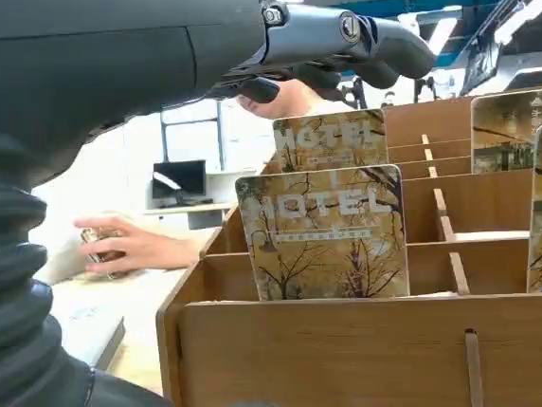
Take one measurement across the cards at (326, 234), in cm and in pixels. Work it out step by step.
True size ≈ 5.0 cm
Opposite edges: (246, 240), (404, 229)
Size in pixels = √((404 − 246)² + (240 − 229)²) = 158 px
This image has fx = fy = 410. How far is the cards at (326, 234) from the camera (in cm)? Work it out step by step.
Depth = focal length × true size ÷ size in pixels = 410 × 5.0 ÷ 158 = 13.0 cm
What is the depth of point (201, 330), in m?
0.129
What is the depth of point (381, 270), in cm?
12.7
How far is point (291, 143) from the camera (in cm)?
18.5
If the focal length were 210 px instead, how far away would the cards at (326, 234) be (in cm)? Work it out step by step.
Depth = focal length × true size ÷ size in pixels = 210 × 5.0 ÷ 158 = 6.6 cm
